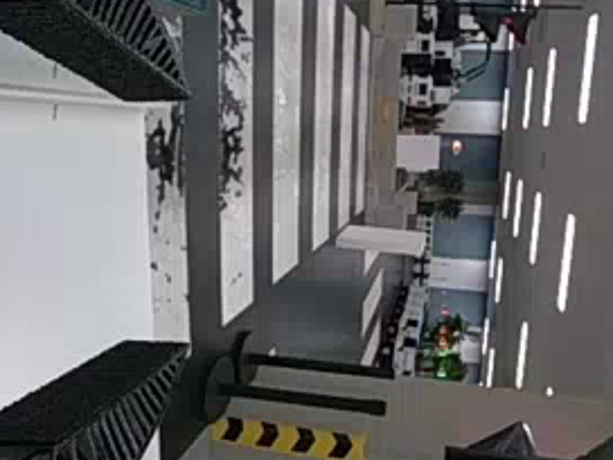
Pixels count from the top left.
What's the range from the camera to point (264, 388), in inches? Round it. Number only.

98

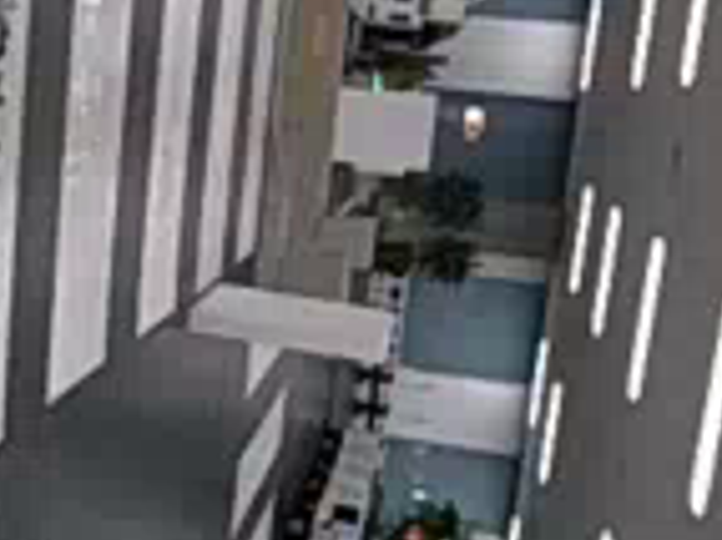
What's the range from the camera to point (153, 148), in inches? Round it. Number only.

156

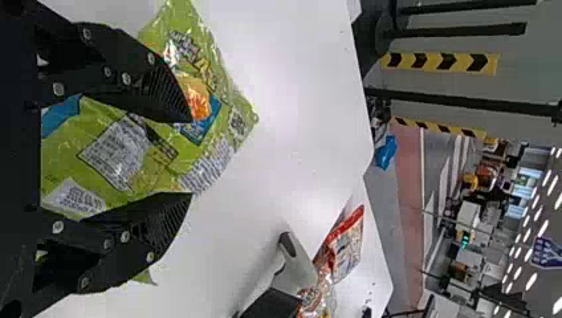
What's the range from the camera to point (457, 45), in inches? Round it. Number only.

83

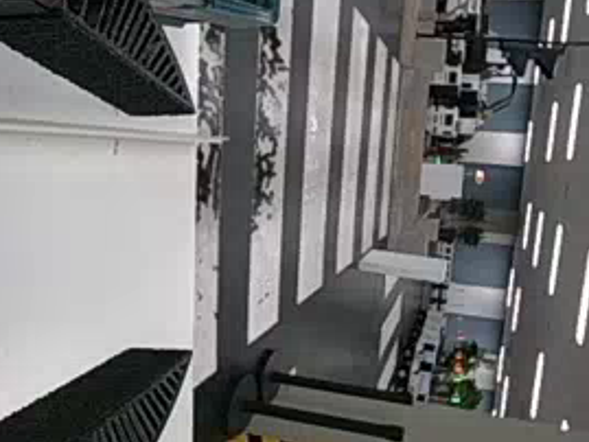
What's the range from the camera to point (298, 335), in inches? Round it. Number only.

133

